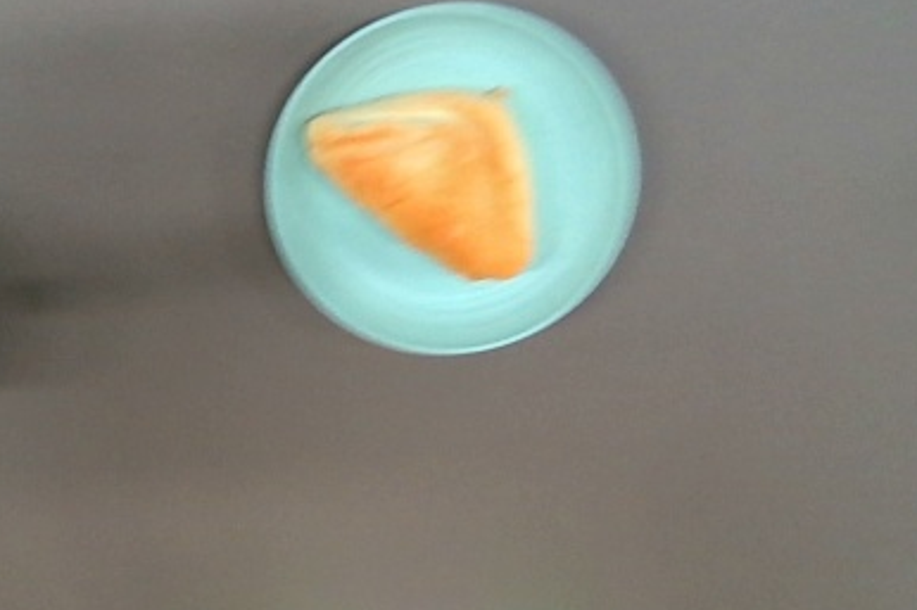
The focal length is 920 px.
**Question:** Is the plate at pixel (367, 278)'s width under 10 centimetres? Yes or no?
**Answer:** no

